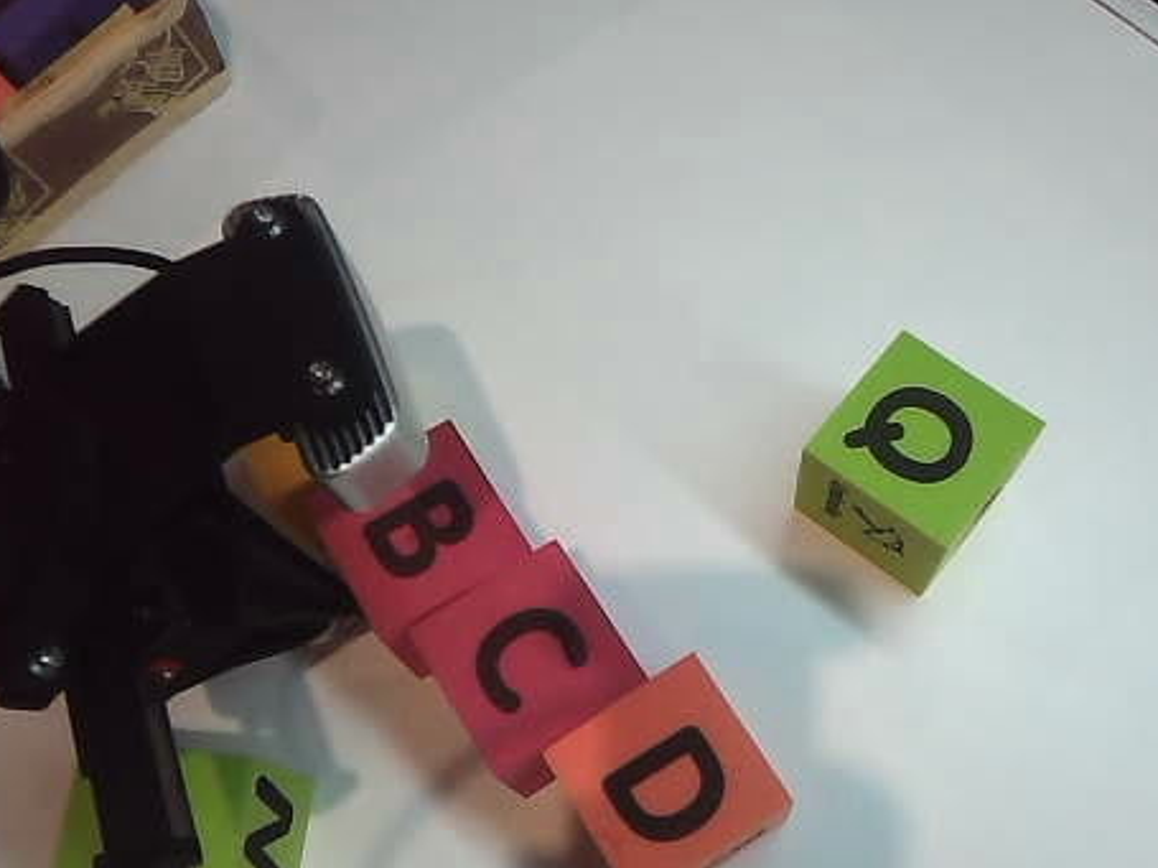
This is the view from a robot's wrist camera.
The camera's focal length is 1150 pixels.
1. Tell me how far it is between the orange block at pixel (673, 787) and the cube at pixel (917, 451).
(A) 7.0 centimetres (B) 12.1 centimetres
B
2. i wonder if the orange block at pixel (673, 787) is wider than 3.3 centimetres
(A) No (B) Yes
B
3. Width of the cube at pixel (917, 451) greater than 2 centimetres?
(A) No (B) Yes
B
